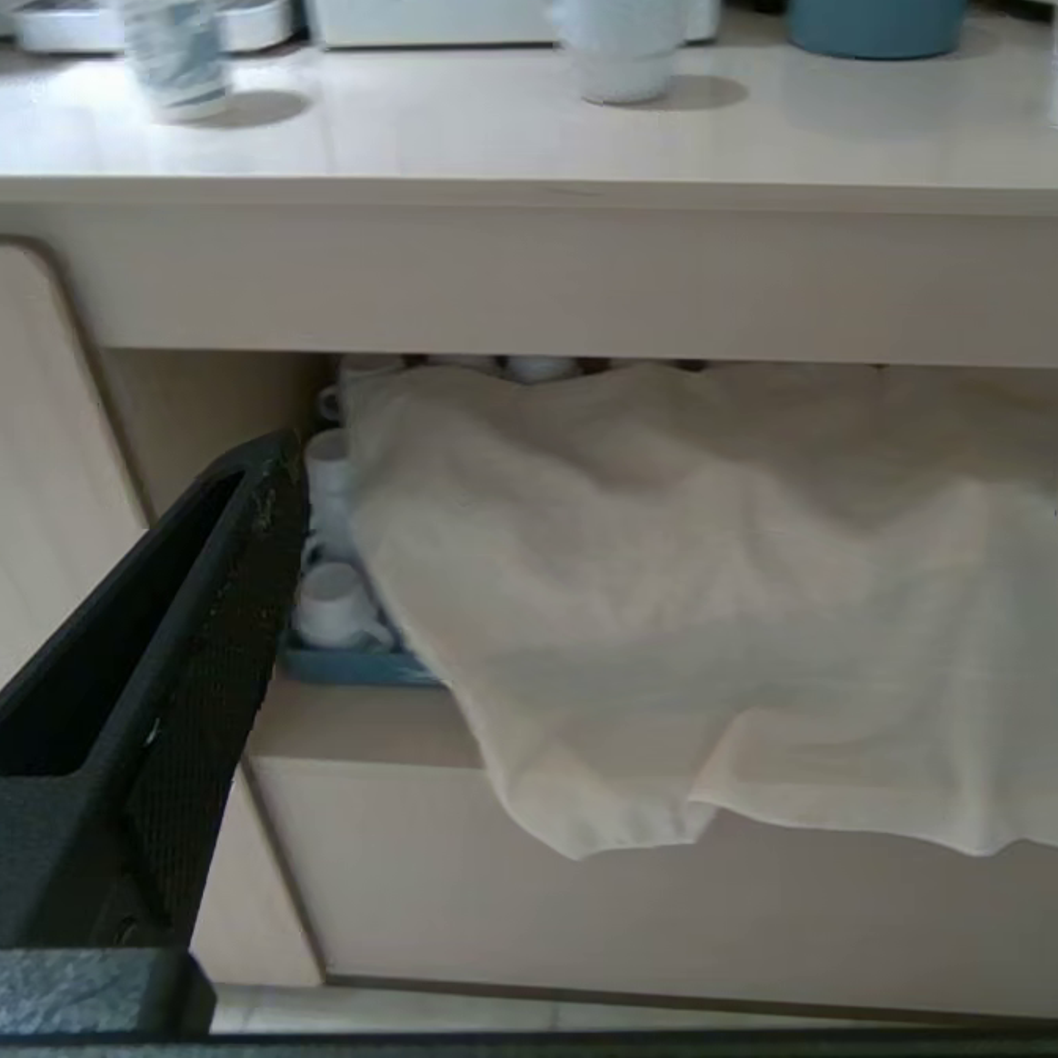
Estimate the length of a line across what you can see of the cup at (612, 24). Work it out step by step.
Physical size ≈ 7.8 cm
Opposite edges: (553, 24), (687, 24)
Size in pixels = 687 - 553 = 134 px
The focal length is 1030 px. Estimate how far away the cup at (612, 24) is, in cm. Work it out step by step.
Depth = focal length × physical size / size in pixels = 1030 × 7.8 / 134 = 60.0 cm
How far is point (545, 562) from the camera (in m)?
0.82
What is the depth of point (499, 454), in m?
0.84
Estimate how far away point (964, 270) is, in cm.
53.5
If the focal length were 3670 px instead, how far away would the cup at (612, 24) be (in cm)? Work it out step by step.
Depth = focal length × physical size / size in pixels = 3670 × 7.8 / 134 = 213.6 cm
